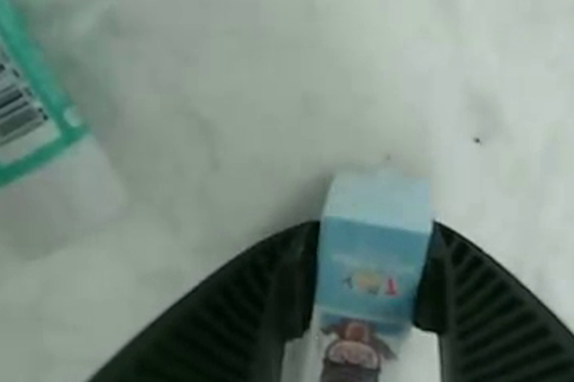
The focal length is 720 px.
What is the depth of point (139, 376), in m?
0.092
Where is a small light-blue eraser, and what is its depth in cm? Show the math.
Location: (355, 302)
Opposite edges: (312, 335), (402, 346)
Span in the image = sqrt((402 - 312)^2 + (346 - 335)^2) = 91 px
Physical span: about 1.6 cm
Depth = focal length * physical span / span in the image = 720 * 1.6 / 91 = 12.7 cm
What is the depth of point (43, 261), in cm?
13.6
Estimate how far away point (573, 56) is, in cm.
11.9
